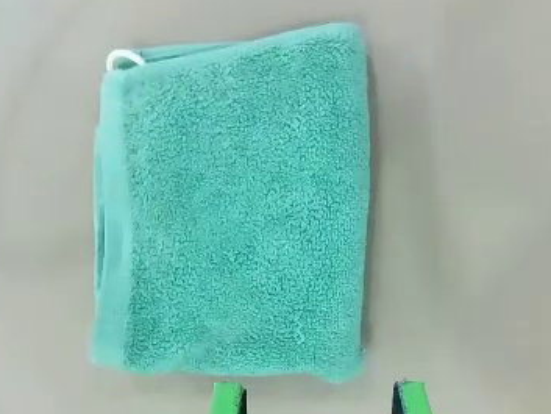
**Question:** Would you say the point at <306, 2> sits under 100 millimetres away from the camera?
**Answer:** No.

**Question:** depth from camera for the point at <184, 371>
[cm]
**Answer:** The camera is 31.9 centimetres from the point at <184, 371>.

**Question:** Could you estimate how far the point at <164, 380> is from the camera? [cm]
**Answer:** The point at <164, 380> sits about 35.7 centimetres away.

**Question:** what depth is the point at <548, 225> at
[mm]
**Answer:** The point at <548, 225> sits about 294 millimetres away.

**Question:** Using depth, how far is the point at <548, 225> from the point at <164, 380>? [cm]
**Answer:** About 25.9 centimetres apart.

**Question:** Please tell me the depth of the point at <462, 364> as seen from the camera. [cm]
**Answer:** Looks like 30.8 centimetres.

